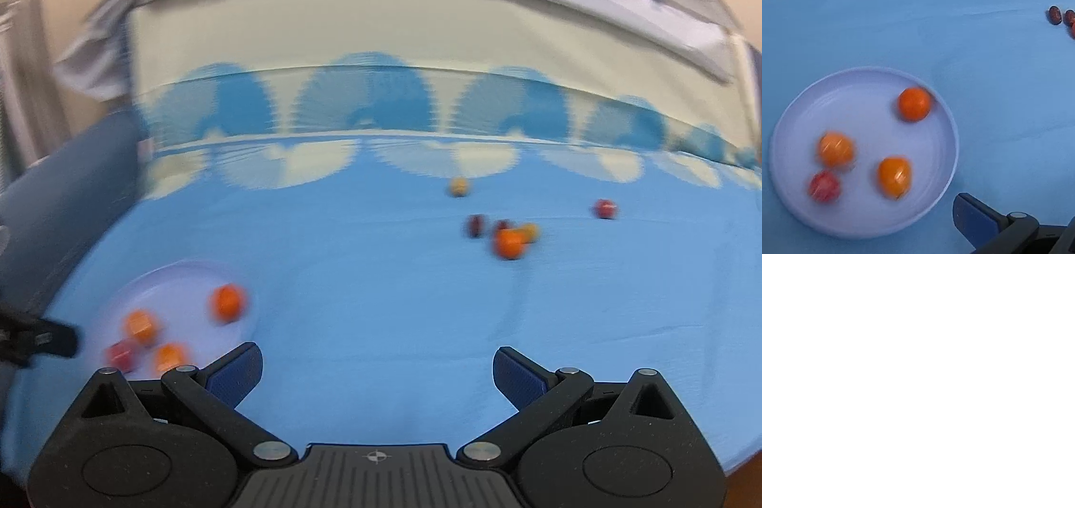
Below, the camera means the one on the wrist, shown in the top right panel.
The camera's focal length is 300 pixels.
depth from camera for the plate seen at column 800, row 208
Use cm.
Approximately 28.2 cm
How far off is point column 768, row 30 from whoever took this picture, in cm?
Approximately 43.7 cm
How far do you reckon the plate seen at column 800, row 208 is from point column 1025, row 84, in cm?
Approximately 32.2 cm
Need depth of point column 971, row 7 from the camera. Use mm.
Approximately 470 mm
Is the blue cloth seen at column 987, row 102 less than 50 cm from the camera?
Yes
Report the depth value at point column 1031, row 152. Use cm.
Approximately 34.4 cm
